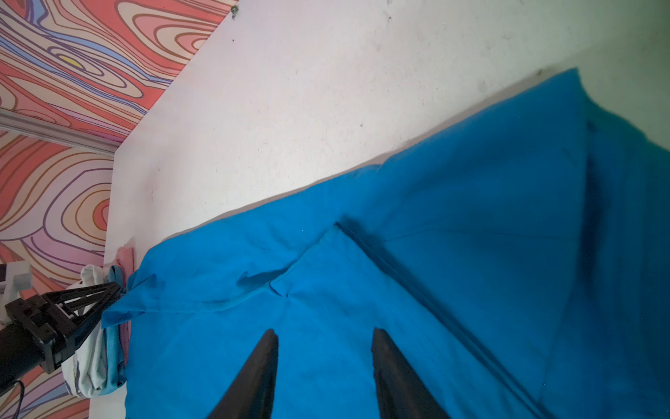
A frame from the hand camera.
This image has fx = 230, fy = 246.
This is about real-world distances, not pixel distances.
From the spot at pixel (168, 111) to the spot at pixel (598, 45) it is 22 inches.
The distance between the lens and the spot at pixel (102, 214) is 26 inches.
The spot at pixel (598, 45) has a depth from the camera of 5 inches.
For the spot at pixel (168, 111) versus the spot at pixel (352, 335), closer to the camera is the spot at pixel (352, 335).
The depth of the spot at pixel (200, 186) exceeds that of the spot at pixel (407, 301) by 8 inches.
The real-world distance between the spot at pixel (102, 214) and the spot at pixel (200, 186) is approximately 22 inches.
Between the spot at pixel (407, 301) and the spot at pixel (352, 335), the distance is 2 inches.
The distance from the camera to the spot at pixel (319, 159) is 8 inches.
